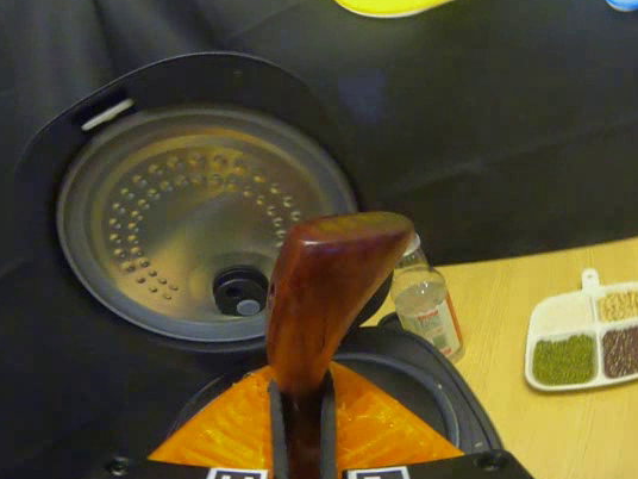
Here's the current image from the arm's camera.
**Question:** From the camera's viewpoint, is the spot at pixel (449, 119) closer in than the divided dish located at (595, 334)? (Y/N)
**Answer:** N.

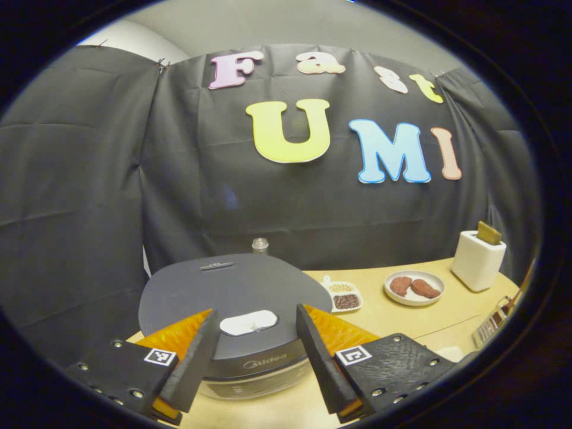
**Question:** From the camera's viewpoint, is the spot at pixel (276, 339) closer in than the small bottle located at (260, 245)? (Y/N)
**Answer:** Y.

